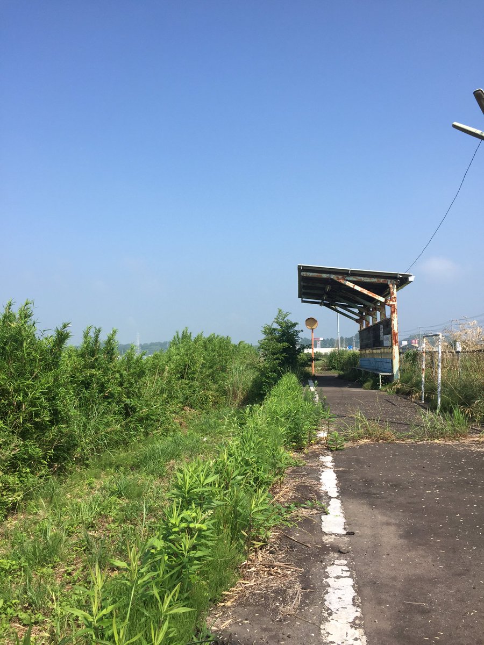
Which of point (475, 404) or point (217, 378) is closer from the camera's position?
point (475, 404)

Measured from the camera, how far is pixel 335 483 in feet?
19.0

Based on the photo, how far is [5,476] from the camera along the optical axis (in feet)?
18.4

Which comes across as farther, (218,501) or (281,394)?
(281,394)

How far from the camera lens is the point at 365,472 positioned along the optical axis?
20.3 feet

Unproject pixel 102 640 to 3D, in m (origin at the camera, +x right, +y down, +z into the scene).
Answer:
(-0.62, 1.42, 2.16)

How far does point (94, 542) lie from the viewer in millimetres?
4277

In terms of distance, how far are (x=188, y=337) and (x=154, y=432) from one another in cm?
894

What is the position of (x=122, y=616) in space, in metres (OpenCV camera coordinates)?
(-0.61, 1.49, 2.47)

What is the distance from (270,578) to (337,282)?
61.5ft

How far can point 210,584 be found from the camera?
10.3ft

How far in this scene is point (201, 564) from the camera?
10.2ft

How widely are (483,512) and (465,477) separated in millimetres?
1260

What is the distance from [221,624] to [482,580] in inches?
70.0

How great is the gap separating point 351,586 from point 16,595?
7.76ft

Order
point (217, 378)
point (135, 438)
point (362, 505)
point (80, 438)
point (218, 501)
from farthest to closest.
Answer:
1. point (217, 378)
2. point (135, 438)
3. point (80, 438)
4. point (362, 505)
5. point (218, 501)

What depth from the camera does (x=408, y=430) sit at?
339 inches

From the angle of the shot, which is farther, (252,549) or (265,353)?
(265,353)

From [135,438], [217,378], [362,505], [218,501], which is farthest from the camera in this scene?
[217,378]

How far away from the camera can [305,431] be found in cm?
779

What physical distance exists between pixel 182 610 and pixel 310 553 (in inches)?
71.7

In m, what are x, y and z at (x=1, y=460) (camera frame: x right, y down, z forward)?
(-2.81, 1.61, 5.67)

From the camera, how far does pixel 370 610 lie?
3014 mm
